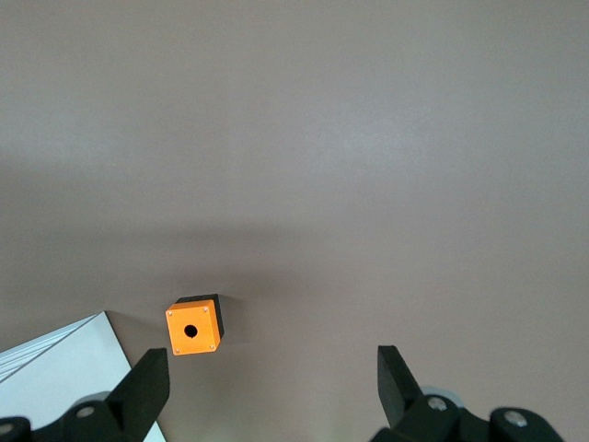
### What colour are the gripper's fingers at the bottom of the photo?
The gripper's fingers are black.

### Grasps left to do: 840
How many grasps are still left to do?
840 grasps

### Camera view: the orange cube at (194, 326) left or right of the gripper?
Left

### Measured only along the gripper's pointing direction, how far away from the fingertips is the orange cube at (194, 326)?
Approximately 39.5 centimeters

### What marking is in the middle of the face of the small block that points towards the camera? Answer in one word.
Dot

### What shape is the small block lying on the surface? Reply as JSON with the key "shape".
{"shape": "cube"}

